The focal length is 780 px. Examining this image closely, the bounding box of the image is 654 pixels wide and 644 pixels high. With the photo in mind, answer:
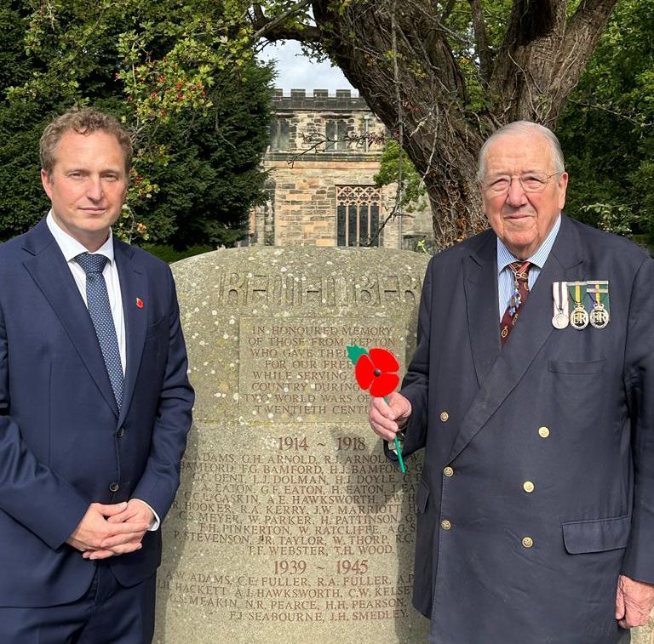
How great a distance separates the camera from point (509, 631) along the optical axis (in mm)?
2301

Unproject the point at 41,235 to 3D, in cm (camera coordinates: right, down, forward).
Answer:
(-86, -26, 235)

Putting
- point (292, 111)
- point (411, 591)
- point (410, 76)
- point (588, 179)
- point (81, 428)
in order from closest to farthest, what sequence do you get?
point (81, 428), point (411, 591), point (410, 76), point (588, 179), point (292, 111)

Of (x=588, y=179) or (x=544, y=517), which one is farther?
(x=588, y=179)

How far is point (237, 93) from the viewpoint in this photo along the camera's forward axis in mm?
7191

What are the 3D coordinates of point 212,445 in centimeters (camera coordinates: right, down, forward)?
(-49, 53, 330)

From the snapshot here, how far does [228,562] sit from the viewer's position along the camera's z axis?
3.30 metres

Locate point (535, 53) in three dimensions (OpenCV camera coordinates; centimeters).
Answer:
(156, -202, 582)

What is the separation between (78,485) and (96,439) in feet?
0.46

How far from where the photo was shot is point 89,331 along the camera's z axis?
7.47ft

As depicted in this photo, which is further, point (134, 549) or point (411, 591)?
point (411, 591)

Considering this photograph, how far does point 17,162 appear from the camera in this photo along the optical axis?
1556cm

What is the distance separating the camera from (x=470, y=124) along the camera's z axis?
605 centimetres

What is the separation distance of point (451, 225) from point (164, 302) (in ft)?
12.3

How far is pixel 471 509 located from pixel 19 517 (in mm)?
1310

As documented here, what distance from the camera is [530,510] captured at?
227 cm

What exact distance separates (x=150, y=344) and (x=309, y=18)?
403cm

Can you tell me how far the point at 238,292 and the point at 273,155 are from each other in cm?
3040

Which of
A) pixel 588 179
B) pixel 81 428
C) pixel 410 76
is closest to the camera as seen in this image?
pixel 81 428

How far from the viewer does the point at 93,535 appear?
7.22 feet

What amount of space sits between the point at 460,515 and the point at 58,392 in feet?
4.11

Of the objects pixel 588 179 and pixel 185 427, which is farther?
pixel 588 179

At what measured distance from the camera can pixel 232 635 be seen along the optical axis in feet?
10.8
